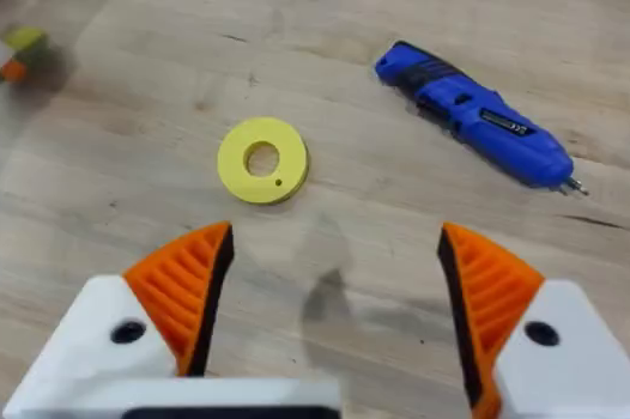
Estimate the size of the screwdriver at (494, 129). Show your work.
True size ≈ 22.7 cm
Edges: (388, 48), (576, 191)
Size in pixels = √((576 - 388)² + (191 - 48)²) = 236 px
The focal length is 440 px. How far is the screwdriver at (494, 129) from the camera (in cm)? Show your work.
Depth = focal length · true size / size in pixels = 440 · 22.7 / 236 = 42.3 cm
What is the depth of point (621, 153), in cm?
42.2
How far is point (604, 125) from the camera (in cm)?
42.8
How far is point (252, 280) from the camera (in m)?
0.426
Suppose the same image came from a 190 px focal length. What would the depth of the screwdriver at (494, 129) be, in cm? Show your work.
Depth = focal length · true size / size in pixels = 190 · 22.7 / 236 = 18.3 cm
